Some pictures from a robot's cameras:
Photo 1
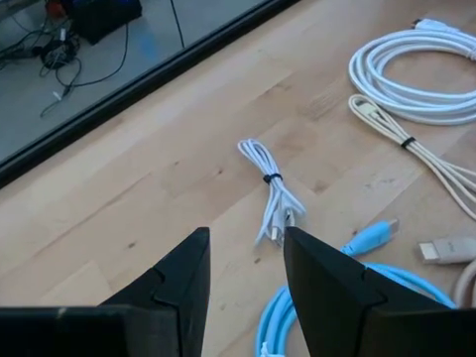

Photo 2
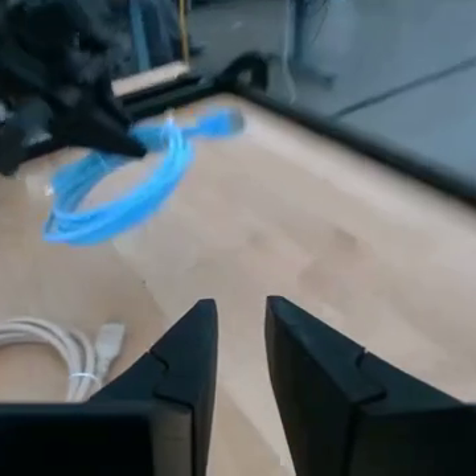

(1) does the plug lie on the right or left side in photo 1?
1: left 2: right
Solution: 2
